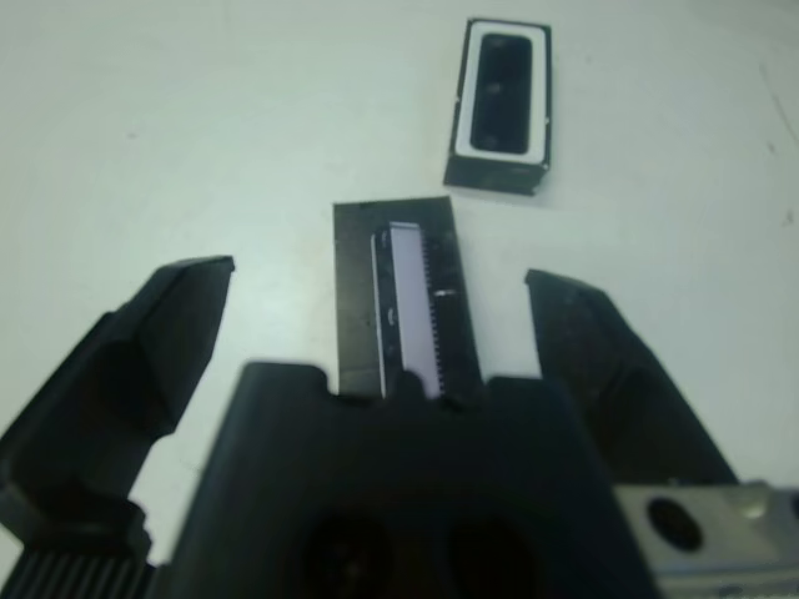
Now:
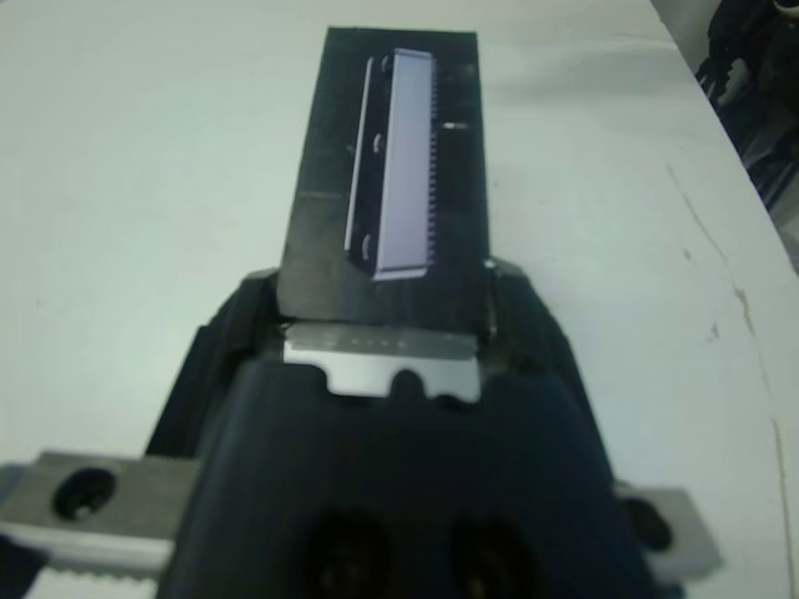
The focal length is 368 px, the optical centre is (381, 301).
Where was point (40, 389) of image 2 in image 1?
[136, 217]
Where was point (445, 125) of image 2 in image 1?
moved
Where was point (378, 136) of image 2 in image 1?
moved
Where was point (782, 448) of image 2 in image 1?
out of view
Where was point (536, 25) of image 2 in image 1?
out of view
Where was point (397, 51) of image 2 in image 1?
moved
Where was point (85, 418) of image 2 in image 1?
[183, 243]
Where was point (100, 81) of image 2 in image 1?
out of view
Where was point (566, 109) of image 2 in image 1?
out of view
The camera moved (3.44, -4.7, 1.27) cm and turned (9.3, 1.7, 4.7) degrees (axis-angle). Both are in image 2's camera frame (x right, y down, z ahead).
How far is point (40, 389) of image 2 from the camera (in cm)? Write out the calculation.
Match in image 1: (136, 217)
Lens distortion: small
Corrected for the turn = (136, 217) rotated by (-9.3, -1.7, -4.7) degrees = (121, 298)
Shift in y = 298 − 389 = -91 px
Pixels from centre = 298 − 301 = -3 px
Depth = (focal length × move down − pixels from centre × move ahead) ÷ shift = (368 × (-4.7) − (-3) × 1.27) ÷ (-91) = (-1729.6 − (-3.81)) ÷ (-91) = -1725.79 ÷ (-91) = 19.0 cm
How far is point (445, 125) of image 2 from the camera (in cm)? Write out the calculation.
Match in image 1: it moved, so can't triangulate
Depth by eye ≈ 13.4 cm
